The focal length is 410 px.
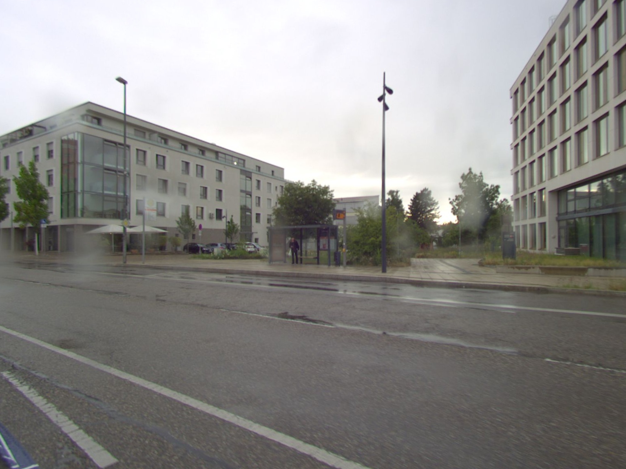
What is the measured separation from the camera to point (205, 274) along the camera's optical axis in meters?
18.7

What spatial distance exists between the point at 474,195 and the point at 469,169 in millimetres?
3348

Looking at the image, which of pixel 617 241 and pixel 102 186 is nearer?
pixel 617 241

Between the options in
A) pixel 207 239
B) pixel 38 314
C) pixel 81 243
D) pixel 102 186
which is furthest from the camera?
pixel 207 239

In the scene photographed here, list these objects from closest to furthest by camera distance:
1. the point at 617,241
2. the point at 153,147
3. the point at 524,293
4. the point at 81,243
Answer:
the point at 524,293 < the point at 617,241 < the point at 81,243 < the point at 153,147

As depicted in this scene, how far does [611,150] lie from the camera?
2563cm

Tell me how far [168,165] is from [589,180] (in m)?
46.9

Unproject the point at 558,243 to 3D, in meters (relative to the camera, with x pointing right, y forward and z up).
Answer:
(22.86, 37.49, -0.83)

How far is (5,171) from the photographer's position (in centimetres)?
5390

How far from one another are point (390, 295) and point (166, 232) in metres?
48.3

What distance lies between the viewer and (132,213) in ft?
160

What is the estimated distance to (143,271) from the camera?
2207cm

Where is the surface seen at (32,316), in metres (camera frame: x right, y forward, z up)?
(-5.78, 8.49, -1.64)

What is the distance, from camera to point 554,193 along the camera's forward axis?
37.6 metres

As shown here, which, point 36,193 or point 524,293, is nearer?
point 524,293

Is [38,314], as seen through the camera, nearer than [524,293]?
Yes

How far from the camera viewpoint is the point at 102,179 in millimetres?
48202

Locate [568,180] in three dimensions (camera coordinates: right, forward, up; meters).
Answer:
(20.78, 32.73, 4.25)

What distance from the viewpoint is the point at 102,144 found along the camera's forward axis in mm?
45279

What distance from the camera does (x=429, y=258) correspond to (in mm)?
44520

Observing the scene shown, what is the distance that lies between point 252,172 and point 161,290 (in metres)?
64.6

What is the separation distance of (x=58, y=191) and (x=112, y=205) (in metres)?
5.50

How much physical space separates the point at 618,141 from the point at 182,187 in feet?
160
